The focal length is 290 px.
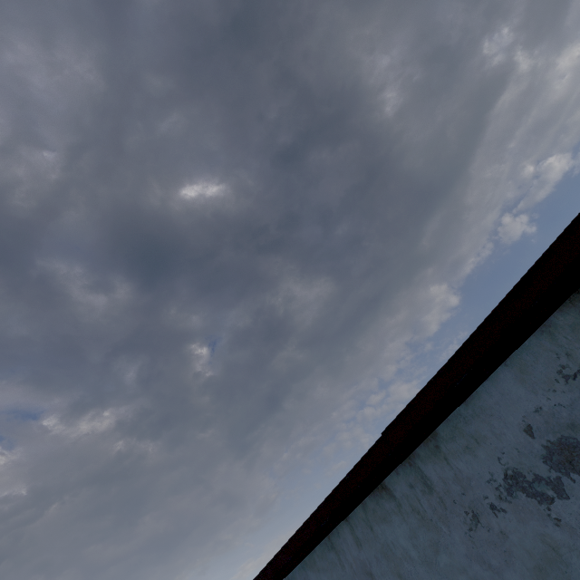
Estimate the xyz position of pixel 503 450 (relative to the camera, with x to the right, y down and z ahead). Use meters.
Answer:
(1.55, 1.17, 2.11)

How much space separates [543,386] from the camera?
195 centimetres

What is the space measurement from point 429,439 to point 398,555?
1.19 meters

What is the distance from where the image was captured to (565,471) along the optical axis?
1.83m

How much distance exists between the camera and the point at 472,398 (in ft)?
7.54

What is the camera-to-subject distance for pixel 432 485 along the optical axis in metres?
2.50

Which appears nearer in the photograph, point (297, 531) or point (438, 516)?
point (438, 516)

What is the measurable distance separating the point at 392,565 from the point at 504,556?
3.73ft

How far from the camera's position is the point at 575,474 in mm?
1796

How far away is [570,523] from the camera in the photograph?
70.9 inches

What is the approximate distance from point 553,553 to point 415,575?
1249 mm

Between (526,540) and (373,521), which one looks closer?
(526,540)

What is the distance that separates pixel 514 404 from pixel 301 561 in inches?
140

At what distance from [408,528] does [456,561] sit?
1.39 feet

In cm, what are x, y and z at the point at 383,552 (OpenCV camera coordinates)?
(92, 257, 284)

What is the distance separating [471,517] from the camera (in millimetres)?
2242

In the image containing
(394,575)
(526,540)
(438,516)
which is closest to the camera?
(526,540)

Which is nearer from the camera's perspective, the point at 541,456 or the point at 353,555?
the point at 541,456

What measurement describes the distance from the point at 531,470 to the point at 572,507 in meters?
0.24

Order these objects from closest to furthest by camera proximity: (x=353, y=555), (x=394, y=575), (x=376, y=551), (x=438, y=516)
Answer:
(x=438, y=516)
(x=394, y=575)
(x=376, y=551)
(x=353, y=555)

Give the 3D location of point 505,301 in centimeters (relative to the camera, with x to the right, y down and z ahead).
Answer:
(155, 8, 209)

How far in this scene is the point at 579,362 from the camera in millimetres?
1818

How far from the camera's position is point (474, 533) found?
2221 mm
